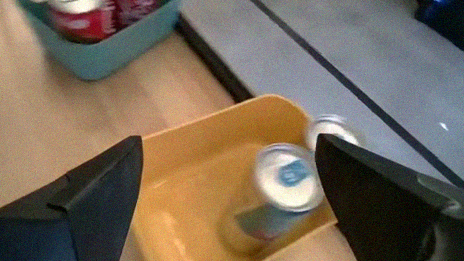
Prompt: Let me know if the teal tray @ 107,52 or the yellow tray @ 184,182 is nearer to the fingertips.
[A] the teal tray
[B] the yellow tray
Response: B

